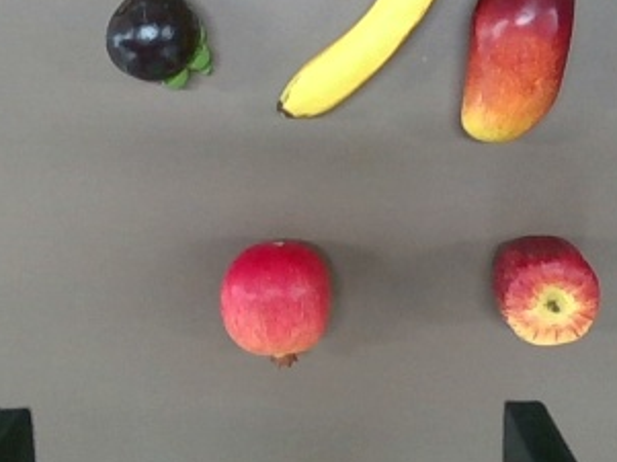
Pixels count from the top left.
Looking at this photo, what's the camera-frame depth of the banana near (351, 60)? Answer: 0.52 meters
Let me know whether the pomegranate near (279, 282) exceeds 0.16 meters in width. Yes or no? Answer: no
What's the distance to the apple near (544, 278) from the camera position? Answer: 0.51 meters
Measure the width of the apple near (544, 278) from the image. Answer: 0.07 meters
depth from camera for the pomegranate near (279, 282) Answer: 0.52 meters
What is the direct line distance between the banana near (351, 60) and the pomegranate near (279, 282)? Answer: 0.15 meters
